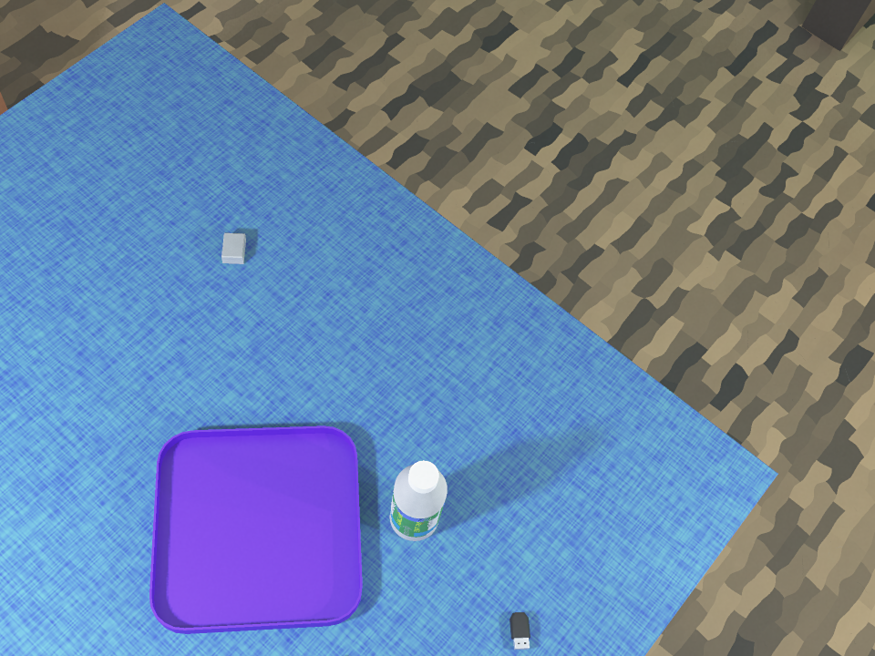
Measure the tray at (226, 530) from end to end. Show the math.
Actual size: about 22.3 cm
Opposite edges: (153, 533), (359, 525)
Apparent size = sqrt((359 - 153)^2 + (533 - 525)^2) = 206 px
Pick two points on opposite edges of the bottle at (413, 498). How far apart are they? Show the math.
Actual size: about 5.3 cm
Opposite edges: (393, 494), (442, 506)
Apparent size = sqrt((442 - 393)^2 + (506 - 494)^2) = 50 px
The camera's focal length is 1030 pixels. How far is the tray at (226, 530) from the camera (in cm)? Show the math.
Distance from the camera = focal length * actual size / apparent size = 1030 * 22.3 / 206 = 111.5 cm
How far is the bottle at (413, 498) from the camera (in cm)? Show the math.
Distance from the camera = focal length * actual size / apparent size = 1030 * 5.3 / 50 = 109.2 cm
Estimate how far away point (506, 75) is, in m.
2.59
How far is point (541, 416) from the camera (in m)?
1.23
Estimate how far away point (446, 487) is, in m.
1.07
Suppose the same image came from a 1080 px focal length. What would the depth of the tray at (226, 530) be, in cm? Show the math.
Distance from the camera = focal length * actual size / apparent size = 1080 * 22.3 / 206 = 116.9 cm
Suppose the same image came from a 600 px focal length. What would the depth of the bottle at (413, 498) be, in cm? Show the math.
Distance from the camera = focal length * actual size / apparent size = 600 * 5.3 / 50 = 63.6 cm
